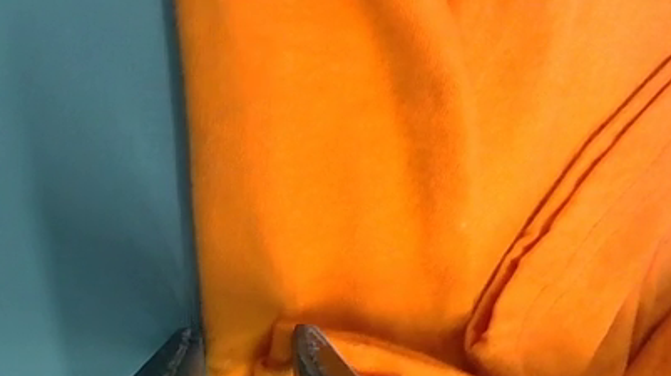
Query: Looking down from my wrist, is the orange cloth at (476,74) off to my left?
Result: No.
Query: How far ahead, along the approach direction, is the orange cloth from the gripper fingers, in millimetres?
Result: 40 mm in the pointing direction.
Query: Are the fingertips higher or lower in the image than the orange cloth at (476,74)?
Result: The fingertips are lower in the image.
